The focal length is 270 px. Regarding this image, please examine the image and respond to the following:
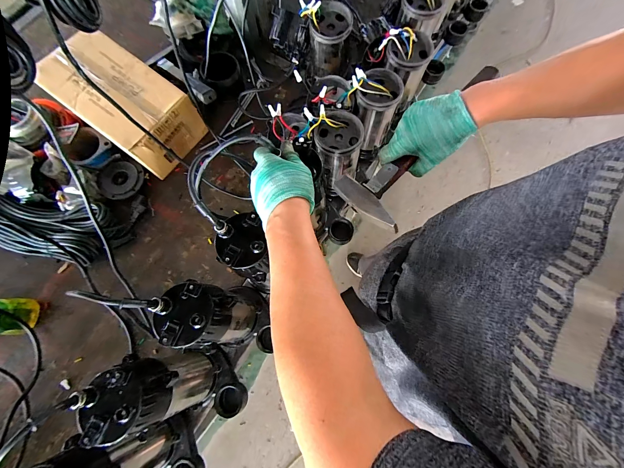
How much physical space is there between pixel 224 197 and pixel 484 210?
54.5cm

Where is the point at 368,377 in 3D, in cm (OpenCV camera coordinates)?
(4.4, 11.2, 20.8)

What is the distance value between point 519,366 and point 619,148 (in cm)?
17.8

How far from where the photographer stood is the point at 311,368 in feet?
0.650

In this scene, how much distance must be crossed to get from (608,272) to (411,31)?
58.1 cm

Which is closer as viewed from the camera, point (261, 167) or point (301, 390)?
point (301, 390)

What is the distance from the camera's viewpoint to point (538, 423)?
13.7 cm

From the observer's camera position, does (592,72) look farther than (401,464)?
Yes

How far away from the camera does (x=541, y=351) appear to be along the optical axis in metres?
0.146

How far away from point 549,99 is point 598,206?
24.1 centimetres

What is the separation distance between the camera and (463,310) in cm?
21.3

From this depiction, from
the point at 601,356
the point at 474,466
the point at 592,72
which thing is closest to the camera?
the point at 601,356

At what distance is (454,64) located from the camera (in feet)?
5.461

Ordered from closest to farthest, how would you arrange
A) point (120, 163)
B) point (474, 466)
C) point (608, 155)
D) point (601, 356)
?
point (601, 356) → point (474, 466) → point (608, 155) → point (120, 163)

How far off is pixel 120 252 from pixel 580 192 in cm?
76.6

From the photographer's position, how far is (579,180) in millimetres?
203

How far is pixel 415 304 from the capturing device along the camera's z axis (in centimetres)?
29.9

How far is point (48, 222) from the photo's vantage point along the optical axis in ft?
1.997

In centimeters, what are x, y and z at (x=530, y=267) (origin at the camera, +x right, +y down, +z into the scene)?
(14.9, 2.3, 18.3)

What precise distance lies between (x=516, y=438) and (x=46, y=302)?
2.773 ft

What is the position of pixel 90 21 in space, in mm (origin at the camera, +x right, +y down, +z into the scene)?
(-286, -275, 346)

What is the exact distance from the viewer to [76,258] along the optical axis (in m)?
0.584

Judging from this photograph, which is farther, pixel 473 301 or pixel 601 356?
pixel 473 301
